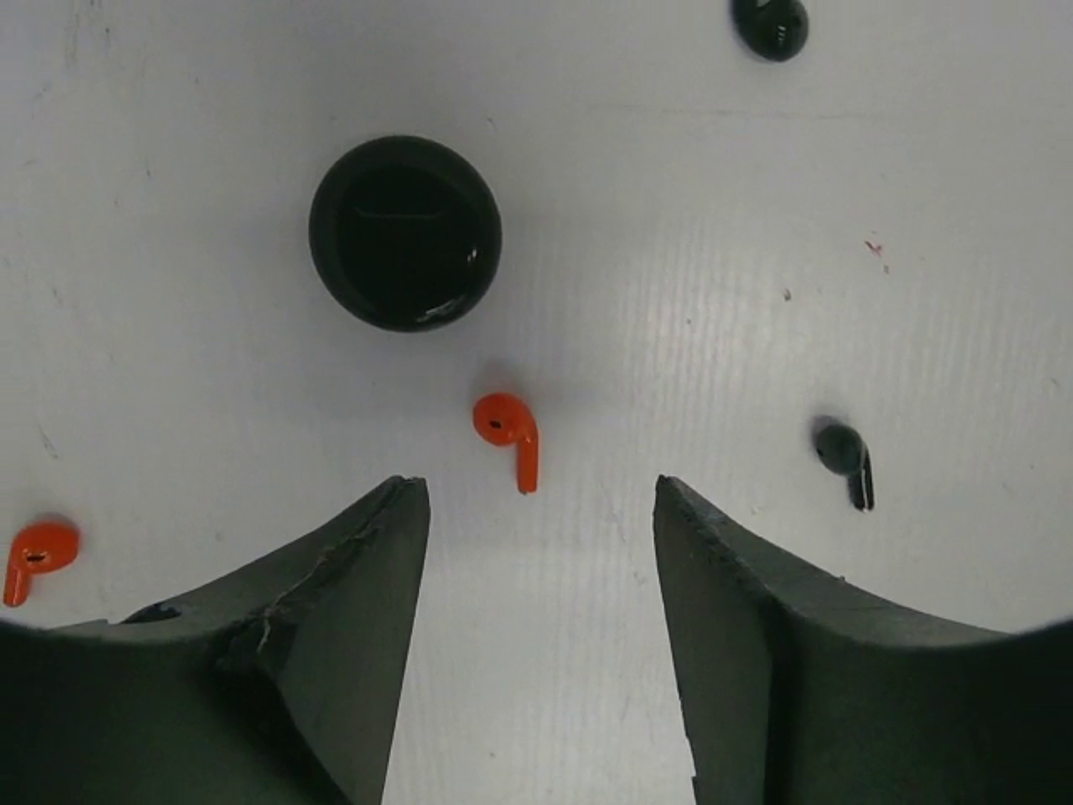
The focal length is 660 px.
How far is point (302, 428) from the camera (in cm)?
19.2
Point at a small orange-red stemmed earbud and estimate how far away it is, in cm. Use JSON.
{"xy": [507, 436], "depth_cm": 18.7}
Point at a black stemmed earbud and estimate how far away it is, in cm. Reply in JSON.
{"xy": [845, 457], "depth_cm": 19.2}
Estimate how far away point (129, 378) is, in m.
0.19
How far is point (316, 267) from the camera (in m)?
0.17
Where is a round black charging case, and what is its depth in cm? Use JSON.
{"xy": [404, 233], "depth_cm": 16.1}
